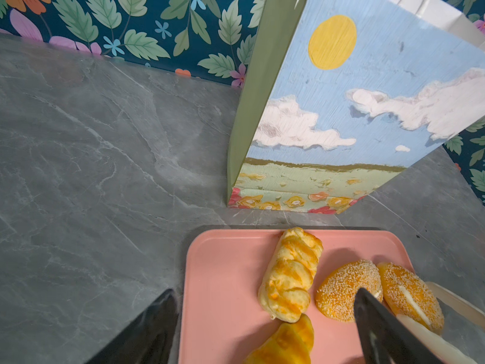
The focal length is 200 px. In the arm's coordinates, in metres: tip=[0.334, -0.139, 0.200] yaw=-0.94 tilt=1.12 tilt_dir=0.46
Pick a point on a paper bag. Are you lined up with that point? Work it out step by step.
Paper bag: pixel (366, 110)
Going straight down, the gripper lands at: (212, 326)
Offset right in the picture ≈ 0.082 m
Offset up in the picture ≈ 0.134 m
Picture right, in the arm's axes = (cos(yaw), sin(yaw)) = (cos(-0.94), sin(-0.94)) = (0.590, -0.808)
Picture up, in the arm's axes = (-sin(yaw), cos(yaw)) = (0.808, 0.590)
Move = offset right * picture right + offset up * picture up = 0.082 * (0.590, -0.808) + 0.134 * (0.808, 0.590) = (0.157, 0.013) m
New position = tip + move = (0.334, -0.139) + (0.157, 0.013) = (0.491, -0.126) m
Length of the move = sqrt(0.157^2 + 0.013^2) = 0.158 m
Lined up (within 0.02 m)? 0.158 >= 0.02, so no
